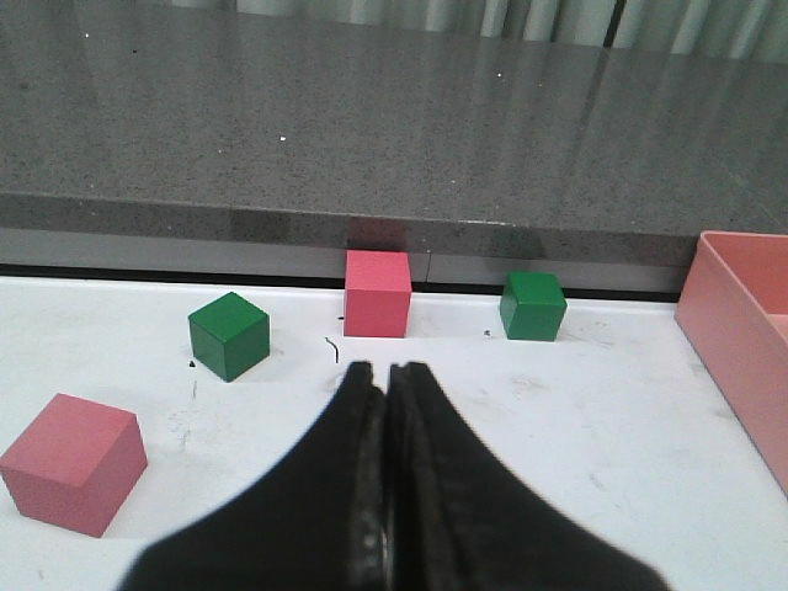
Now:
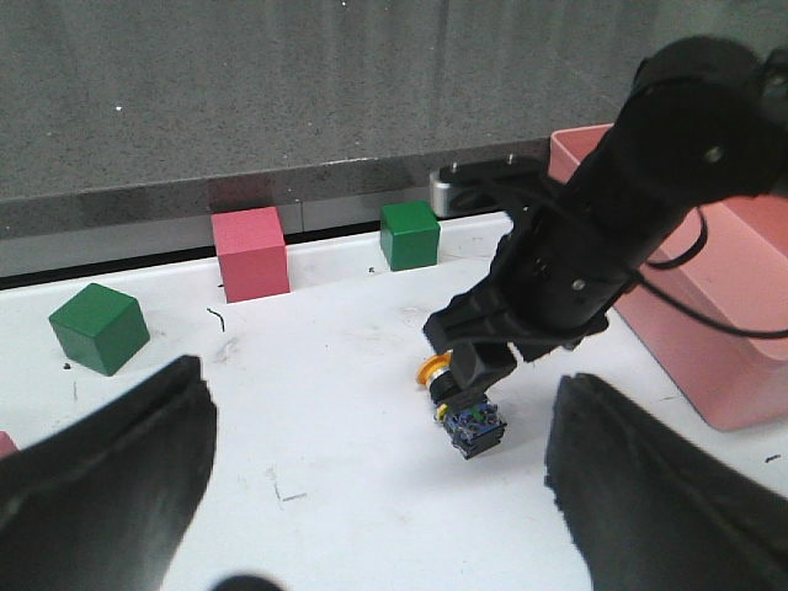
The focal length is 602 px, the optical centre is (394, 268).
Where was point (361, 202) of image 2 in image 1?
[486, 264]
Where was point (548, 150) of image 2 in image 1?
[694, 249]
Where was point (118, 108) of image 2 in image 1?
[282, 139]
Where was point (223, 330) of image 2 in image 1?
[337, 361]
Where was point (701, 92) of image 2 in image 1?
out of view
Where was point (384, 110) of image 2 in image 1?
[527, 180]
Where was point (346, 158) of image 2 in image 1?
[485, 219]
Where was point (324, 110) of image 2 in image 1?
[468, 170]
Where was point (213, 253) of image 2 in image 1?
[336, 285]
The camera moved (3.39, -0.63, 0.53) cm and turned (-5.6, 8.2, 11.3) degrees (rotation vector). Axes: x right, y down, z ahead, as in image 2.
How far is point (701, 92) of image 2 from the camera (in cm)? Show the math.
Match in image 1: out of view, so can't triangulate
Estimated depth ≈ 22.7 cm
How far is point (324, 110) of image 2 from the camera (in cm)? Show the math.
Match in image 1: (468, 170)
Lens distortion: small
Without the rotation = (468, 170) rotated by (5.6, -8.2, -11.3) degrees = (356, 105)
Parallax in x = 356 - 324 = 32 px
Pixels from centre = 356 - 394 = -38 px
Depth = (focal length * move right - pixels from centre * move ahead) / parallax = (602 * 3.39 - (-38) * 0.53) / 32 = (2040.78 - (-20.14)) / 32 = 2060.92 / 32 = 64.4 cm
